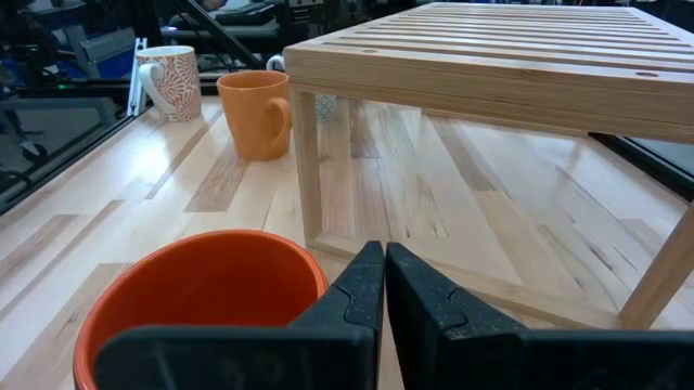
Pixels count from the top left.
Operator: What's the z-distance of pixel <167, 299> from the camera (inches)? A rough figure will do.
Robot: 6 in
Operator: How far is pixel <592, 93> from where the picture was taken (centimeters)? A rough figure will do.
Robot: 18 cm
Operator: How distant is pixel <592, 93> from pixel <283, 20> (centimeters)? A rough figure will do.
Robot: 108 cm
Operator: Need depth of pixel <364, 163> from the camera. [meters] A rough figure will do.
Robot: 0.47 m
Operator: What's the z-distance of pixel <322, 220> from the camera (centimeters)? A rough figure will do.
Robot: 37 cm
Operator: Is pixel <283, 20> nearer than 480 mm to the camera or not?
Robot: No
